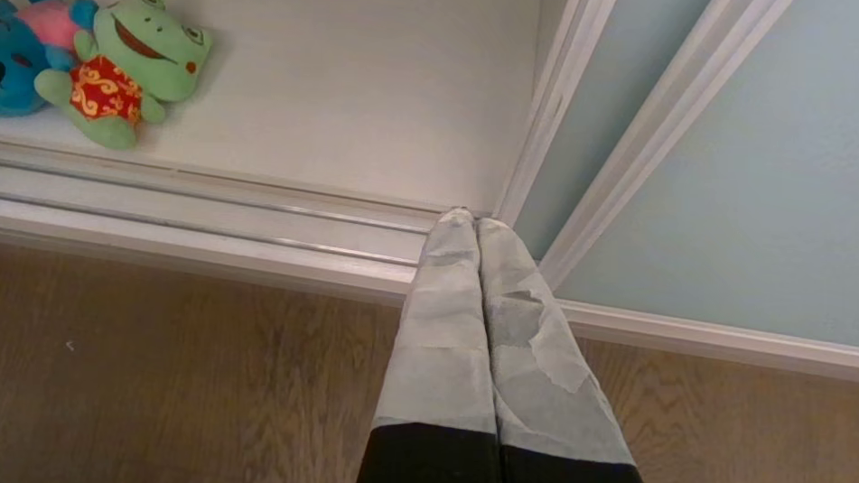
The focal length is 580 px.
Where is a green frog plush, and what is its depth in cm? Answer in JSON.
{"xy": [144, 51], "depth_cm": 67.3}
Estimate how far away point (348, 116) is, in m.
0.75
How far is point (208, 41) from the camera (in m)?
0.73
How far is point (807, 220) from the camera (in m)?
0.43
